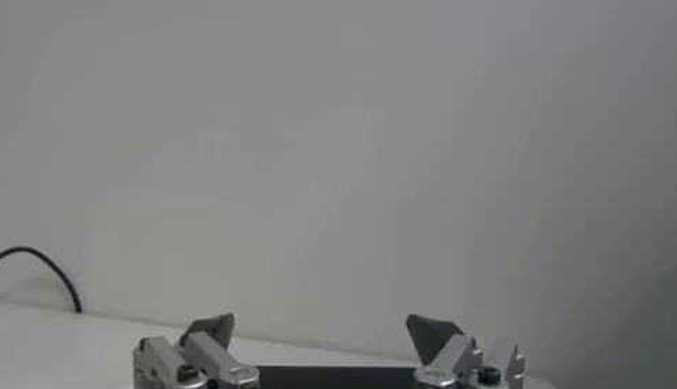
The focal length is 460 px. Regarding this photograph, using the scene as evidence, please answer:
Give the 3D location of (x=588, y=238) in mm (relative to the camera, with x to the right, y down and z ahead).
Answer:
(272, 48, 517)

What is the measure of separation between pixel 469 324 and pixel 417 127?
236 mm

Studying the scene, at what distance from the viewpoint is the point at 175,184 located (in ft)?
1.838

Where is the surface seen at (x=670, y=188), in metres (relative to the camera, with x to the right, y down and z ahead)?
(0.347, -0.006, 0.506)

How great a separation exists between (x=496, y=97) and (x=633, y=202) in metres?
0.182

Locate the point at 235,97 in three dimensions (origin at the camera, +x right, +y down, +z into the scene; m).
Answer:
(-0.125, -0.116, 0.548)

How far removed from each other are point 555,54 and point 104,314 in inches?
24.58

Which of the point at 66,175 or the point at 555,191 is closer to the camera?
the point at 555,191

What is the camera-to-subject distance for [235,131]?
550 mm

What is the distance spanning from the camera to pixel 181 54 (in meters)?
0.552

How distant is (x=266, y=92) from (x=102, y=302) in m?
0.351

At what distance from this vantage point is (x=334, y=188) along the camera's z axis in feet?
1.773

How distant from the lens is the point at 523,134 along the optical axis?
20.29 inches

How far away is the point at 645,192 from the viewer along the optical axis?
50.8 centimetres

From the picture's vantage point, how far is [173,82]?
555 mm

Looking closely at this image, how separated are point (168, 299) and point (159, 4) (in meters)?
0.370

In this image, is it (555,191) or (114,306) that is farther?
(114,306)

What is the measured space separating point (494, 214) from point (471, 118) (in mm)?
110

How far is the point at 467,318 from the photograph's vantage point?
537 millimetres

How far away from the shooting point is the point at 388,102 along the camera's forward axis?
0.527 m
